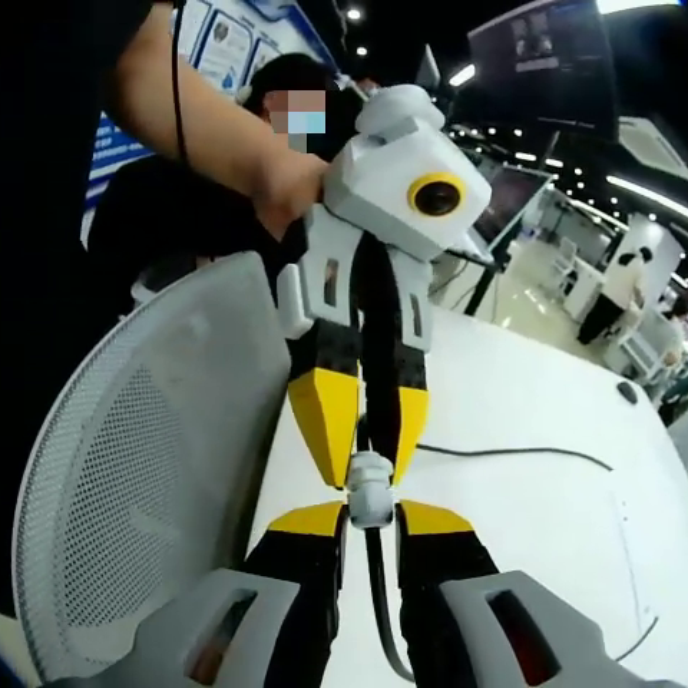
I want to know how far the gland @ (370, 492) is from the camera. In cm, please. approx. 11.3 centimetres
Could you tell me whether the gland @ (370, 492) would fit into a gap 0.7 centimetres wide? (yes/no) no
